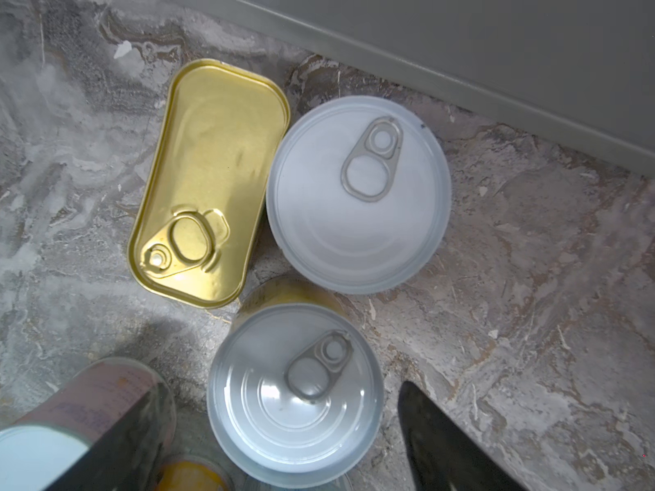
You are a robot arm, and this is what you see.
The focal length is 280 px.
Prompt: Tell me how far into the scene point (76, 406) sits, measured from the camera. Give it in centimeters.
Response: 11 centimeters

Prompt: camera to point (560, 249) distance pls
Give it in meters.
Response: 0.20 meters

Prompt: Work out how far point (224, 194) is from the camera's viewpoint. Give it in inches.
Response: 5 inches

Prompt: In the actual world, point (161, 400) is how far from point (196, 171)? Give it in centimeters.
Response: 9 centimeters

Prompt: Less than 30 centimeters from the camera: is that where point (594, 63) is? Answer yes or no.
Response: yes

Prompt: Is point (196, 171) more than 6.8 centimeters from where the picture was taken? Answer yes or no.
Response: yes

